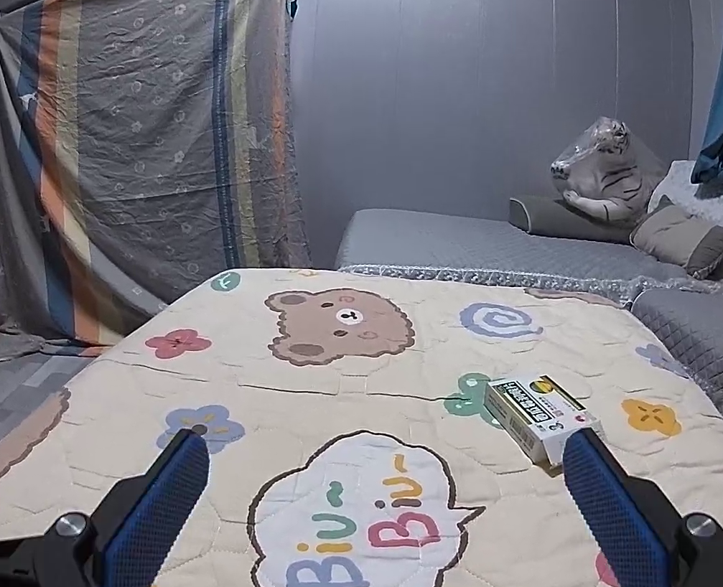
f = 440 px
farther target (the spot at pixel column 102, row 313, the spot at pixel column 474, row 524) ... the spot at pixel column 102, row 313
farther target (the spot at pixel column 329, row 278, the spot at pixel column 680, row 158) ... the spot at pixel column 680, row 158
farther target (the spot at pixel column 188, row 241, the spot at pixel column 67, row 432) ... the spot at pixel column 188, row 241
viewer distance to the spot at pixel column 25, row 229 ... 1.57 m
3D dist the spot at pixel column 474, row 524 to the spot at pixel column 680, row 158 ... 2.66 m
d(the spot at pixel column 102, row 313, the spot at pixel column 329, row 278) ... 1.44 m
